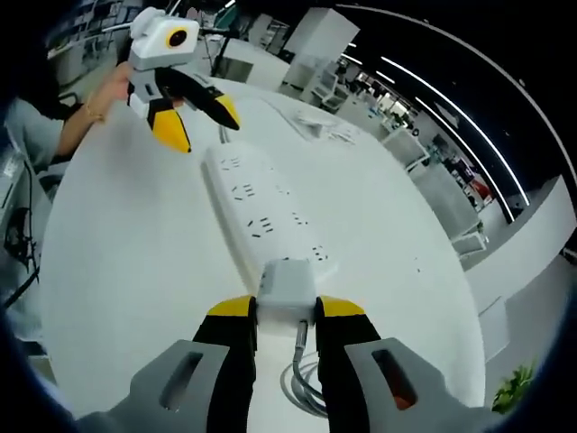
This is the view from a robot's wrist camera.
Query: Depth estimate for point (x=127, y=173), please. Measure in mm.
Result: Close to 170mm.
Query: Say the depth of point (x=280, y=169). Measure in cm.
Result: Estimated at 31.6cm.
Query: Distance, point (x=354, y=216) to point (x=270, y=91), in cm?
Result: I get 56.6cm.
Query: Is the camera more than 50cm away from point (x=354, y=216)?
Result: No.
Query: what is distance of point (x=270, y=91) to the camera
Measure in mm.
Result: About 604mm.
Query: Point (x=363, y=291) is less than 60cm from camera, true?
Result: Yes.
